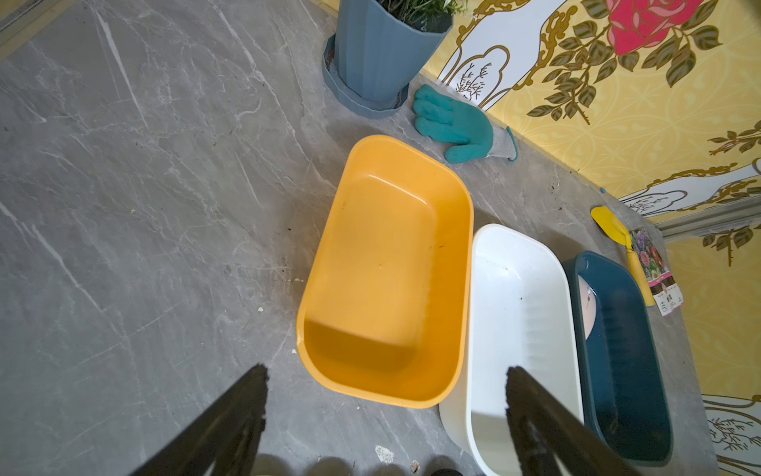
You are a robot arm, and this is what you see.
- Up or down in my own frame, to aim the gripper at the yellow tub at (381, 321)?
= down
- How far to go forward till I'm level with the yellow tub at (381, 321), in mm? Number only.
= 162
